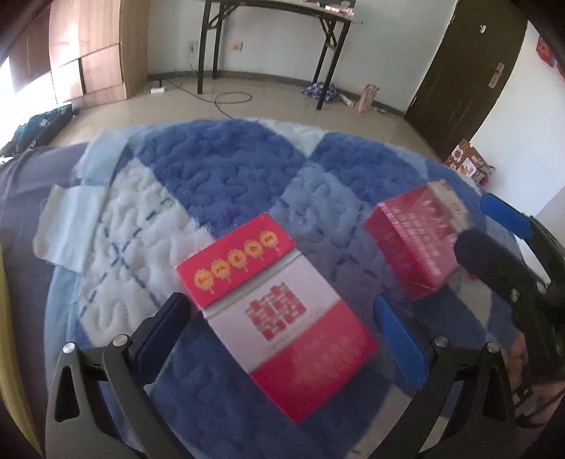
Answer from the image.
Looking at this photo, is the surface at (346, 245) or the surface at (164, 242) farther from where the picture was taken? Answer: the surface at (346, 245)
Is distance camera to the surface at (126, 192) smaller than 0.17 m? Answer: yes
What's the distance from my viewpoint to the surface at (285, 53), in metres? Answer: 1.234 m
Please report the distance between the lens and the surface at (329, 124). Measure in metres. Answer: 1.197 m
Range to the surface at (381, 331), in metres? Answer: 0.093 m
Tell me how far into the scene the surface at (204, 321) sits, measured from the camera. Measure in metres. Answer: 0.103 m
What distance is there between the surface at (164, 242) and the surface at (126, 192), in metres? Answer: 0.054 m
